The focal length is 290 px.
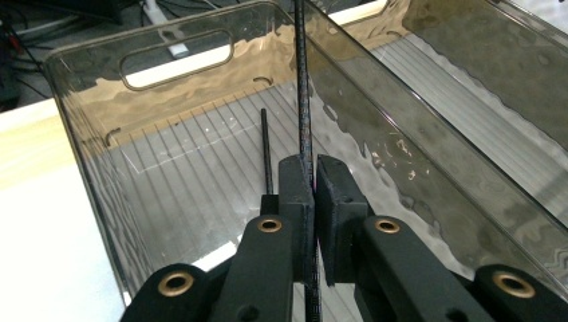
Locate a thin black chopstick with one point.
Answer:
(303, 101)

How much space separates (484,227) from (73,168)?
10.41 inches

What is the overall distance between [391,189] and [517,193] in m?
0.065

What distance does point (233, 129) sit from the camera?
0.243 m

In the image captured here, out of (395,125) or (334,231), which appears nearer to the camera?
(334,231)

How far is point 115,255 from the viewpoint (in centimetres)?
11.4

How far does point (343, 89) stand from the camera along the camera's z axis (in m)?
0.190

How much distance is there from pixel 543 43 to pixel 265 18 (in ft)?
0.743

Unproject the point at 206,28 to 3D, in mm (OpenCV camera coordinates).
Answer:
(-55, -95, 208)

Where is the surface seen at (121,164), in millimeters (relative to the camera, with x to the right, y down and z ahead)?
(-122, 2, 217)

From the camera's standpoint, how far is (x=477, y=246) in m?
0.151

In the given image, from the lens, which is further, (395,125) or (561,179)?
(561,179)

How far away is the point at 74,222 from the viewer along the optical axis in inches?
7.58

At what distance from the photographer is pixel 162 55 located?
21.7cm

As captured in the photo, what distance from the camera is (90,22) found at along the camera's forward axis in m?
1.247

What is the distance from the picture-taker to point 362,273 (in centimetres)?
7.5

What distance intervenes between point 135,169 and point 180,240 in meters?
0.066

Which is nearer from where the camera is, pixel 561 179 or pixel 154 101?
pixel 154 101
